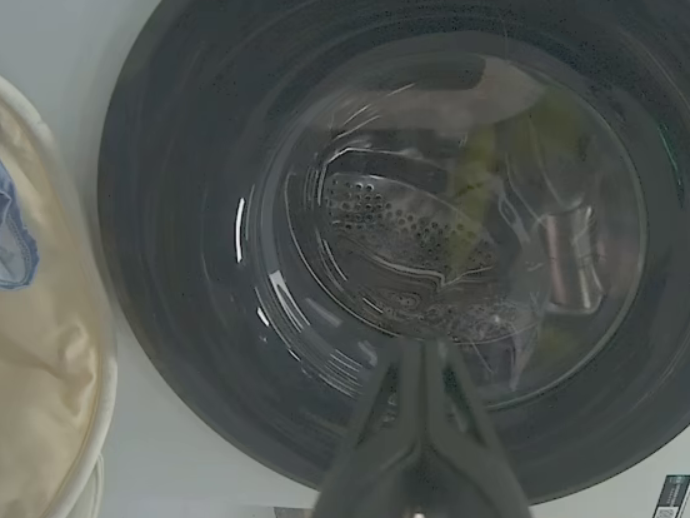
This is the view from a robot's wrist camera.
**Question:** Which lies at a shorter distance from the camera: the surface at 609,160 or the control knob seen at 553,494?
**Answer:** This image doesn't seem to have a control knob in it.

**Question:** Give a pixel on the steel drum, and its distance along the optical axis in centimetres.
**Answer:** 399,225, 50.7 cm

